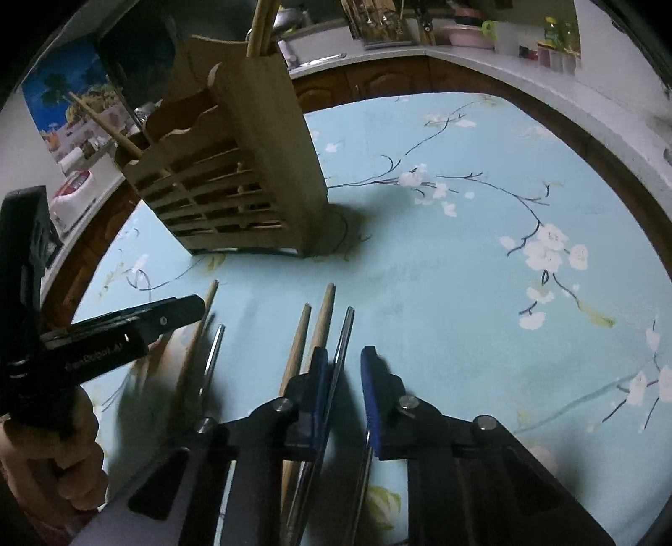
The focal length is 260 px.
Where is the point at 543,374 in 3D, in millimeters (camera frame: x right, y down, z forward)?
(100, 42, 94)

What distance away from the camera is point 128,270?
0.874 ft

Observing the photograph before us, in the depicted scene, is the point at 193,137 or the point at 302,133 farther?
the point at 302,133

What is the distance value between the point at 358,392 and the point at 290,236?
4.26 inches

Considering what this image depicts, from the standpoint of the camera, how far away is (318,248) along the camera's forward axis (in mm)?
182

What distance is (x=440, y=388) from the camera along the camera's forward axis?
0.108 meters

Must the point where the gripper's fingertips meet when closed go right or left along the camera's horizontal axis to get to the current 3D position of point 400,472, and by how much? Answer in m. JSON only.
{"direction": "right", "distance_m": 0.025}

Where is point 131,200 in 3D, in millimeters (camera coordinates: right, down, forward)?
(-1022, -428, 891)

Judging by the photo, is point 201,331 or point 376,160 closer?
point 201,331

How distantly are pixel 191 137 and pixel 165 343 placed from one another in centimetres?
15.4

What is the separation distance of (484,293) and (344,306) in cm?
8.1

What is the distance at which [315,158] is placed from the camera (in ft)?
0.575

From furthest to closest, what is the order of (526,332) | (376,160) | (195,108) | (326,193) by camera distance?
1. (376,160)
2. (326,193)
3. (195,108)
4. (526,332)

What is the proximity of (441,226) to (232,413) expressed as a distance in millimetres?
177

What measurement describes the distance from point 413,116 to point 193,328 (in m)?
0.356

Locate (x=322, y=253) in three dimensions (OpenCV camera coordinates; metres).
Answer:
(-0.013, -0.024, 0.178)

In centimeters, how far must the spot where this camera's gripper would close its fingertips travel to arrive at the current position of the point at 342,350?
0.6

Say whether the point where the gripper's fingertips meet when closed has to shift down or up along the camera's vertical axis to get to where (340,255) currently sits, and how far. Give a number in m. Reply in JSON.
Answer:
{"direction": "up", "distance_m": 0.058}

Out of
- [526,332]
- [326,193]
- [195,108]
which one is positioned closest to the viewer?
[526,332]

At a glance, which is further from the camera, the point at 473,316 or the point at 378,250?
the point at 378,250

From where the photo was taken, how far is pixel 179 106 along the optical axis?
0.119 m

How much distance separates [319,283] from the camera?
16.3 cm

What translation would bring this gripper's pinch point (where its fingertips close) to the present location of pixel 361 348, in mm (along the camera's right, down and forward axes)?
(9, -5, 2)

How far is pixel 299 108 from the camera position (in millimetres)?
141

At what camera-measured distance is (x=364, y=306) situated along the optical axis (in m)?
0.145

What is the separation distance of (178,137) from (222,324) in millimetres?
127

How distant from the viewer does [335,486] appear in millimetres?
93
